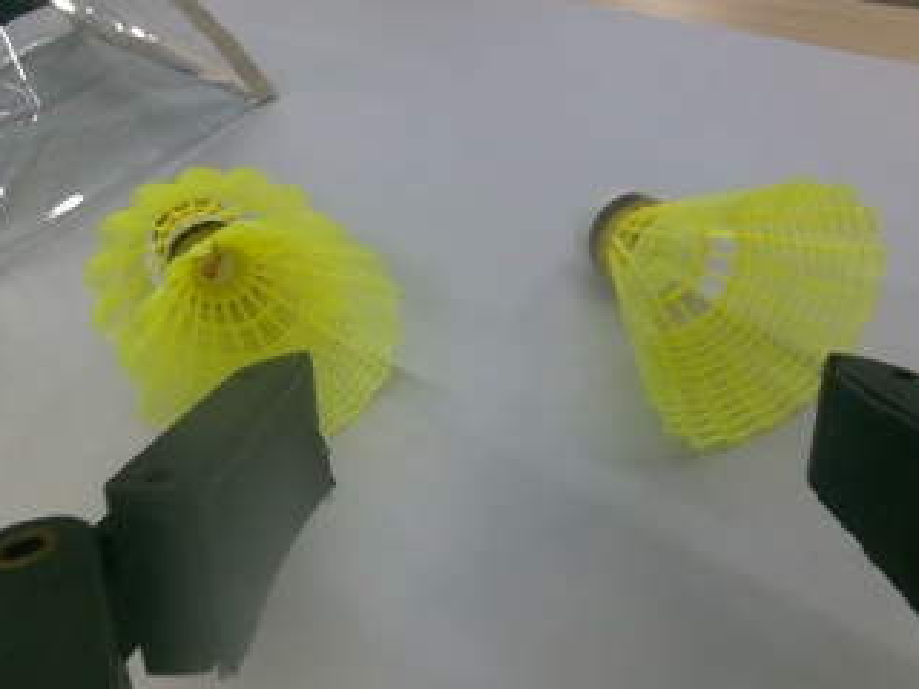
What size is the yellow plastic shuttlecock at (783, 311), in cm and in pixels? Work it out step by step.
True size ≈ 5.8 cm
Endpoints: (627, 325), (873, 304)
Size in the image = √((873 − 627)² + (325 − 304)²) = 247 px
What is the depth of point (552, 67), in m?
0.286
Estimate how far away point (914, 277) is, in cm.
18.0
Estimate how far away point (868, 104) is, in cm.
23.8
